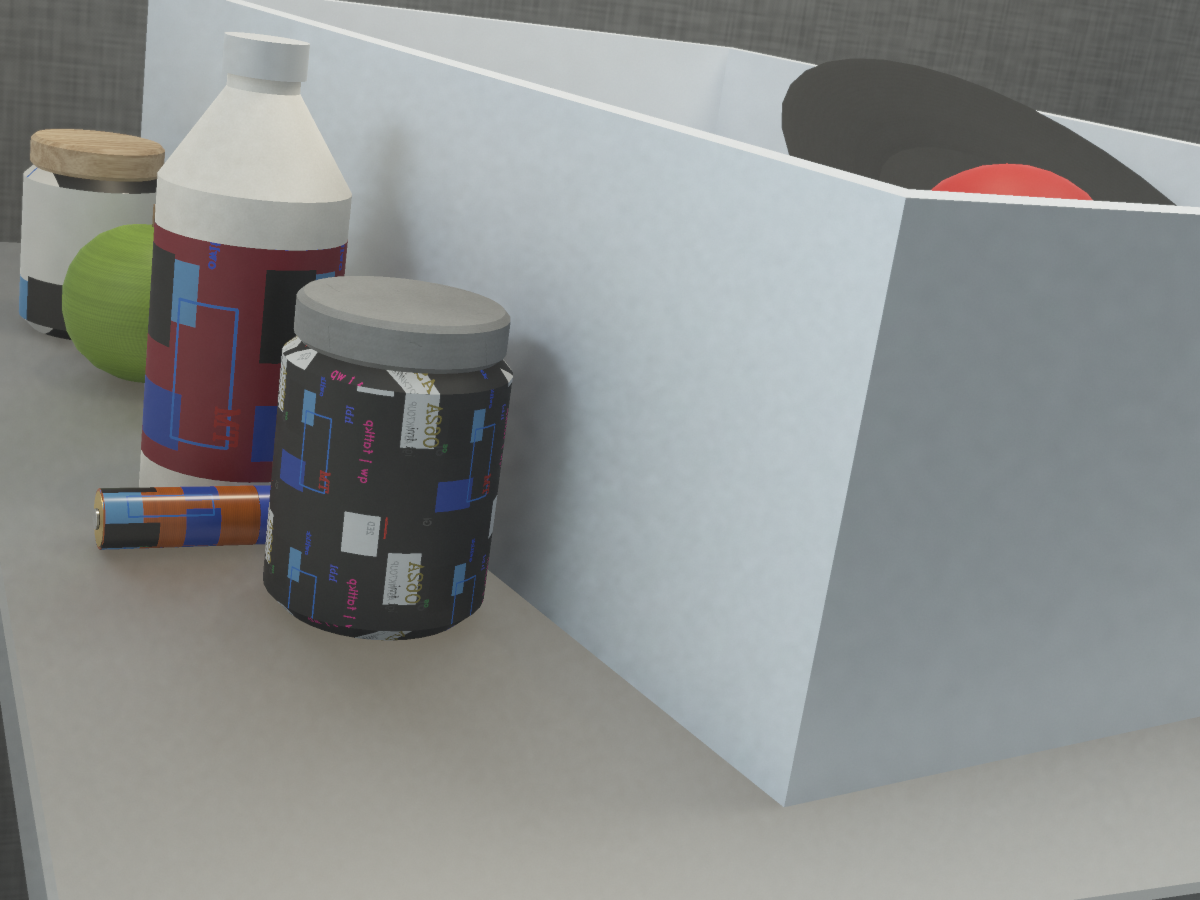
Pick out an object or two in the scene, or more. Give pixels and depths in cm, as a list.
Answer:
- bottle (236, 268): 55.5 cm
- battery (180, 516): 54.1 cm

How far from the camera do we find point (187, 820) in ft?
1.279

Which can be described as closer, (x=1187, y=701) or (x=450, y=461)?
(x=450, y=461)

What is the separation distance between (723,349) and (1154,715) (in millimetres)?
201

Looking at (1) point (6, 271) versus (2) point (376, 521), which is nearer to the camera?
(2) point (376, 521)

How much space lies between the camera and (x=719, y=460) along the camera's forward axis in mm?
456

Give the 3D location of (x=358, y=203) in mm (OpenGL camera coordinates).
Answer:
(-99, 101, -651)

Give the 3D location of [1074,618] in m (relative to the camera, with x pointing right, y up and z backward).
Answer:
(0.144, -0.051, -0.482)

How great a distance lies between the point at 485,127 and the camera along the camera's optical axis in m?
0.560

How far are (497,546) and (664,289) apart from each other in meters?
0.136

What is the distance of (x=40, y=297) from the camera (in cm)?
77.3

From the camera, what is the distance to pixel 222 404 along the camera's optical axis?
569 millimetres

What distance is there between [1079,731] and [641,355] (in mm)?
184

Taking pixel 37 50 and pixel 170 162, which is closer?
pixel 170 162

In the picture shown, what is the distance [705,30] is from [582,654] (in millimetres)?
850

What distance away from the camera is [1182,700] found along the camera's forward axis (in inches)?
20.86

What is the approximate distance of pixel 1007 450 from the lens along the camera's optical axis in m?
0.440

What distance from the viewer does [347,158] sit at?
658 millimetres
